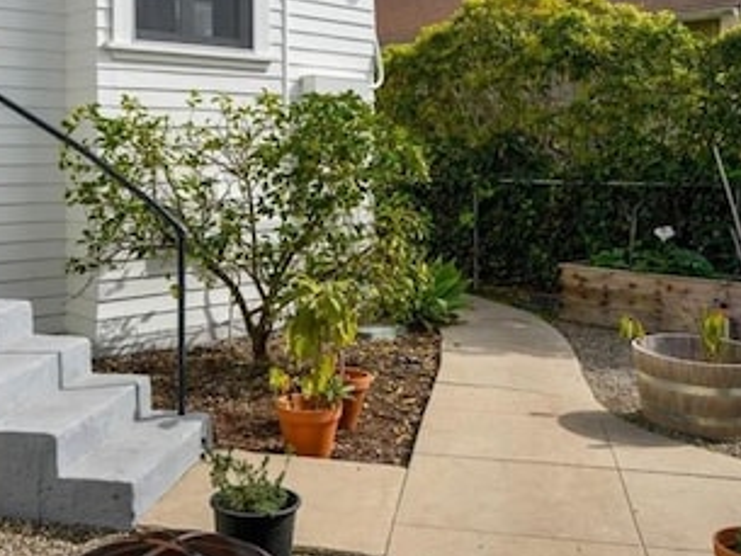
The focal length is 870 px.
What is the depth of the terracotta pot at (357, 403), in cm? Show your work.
Edges: (357, 366), (352, 432)
Real size: about 36.7 cm
Apparent size = sqrt((357 - 352)^2 + (432 - 366)^2) = 66 px
Depth = focal length * real size / apparent size = 870 * 36.7 / 66 = 483.8 cm
